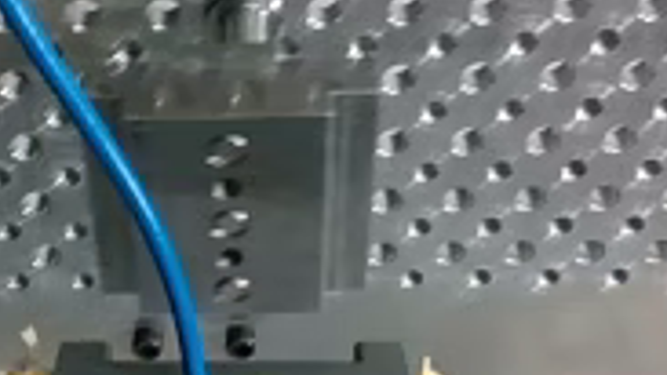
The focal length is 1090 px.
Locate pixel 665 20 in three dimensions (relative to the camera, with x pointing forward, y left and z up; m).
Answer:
(0.286, -0.081, 0.041)

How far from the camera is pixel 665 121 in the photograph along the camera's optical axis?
1.003 feet

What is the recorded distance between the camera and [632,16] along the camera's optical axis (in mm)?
285

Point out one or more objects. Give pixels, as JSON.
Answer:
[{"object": "blue cable", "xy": [41, 45]}, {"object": "fixture", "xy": [231, 216]}]

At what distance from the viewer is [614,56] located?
11.50 inches

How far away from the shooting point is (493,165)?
0.312 m

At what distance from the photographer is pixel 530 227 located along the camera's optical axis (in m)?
0.326

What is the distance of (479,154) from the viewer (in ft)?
1.014

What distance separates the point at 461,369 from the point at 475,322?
2.2cm

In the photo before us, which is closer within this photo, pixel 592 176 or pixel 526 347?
pixel 592 176

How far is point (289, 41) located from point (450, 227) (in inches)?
3.09

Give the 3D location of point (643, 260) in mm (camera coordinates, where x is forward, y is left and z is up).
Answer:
(337, -91, -22)

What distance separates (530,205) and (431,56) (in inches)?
2.37

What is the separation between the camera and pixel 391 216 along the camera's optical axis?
32.1cm

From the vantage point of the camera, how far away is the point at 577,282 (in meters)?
0.341

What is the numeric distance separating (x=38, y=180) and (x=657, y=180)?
0.569ft
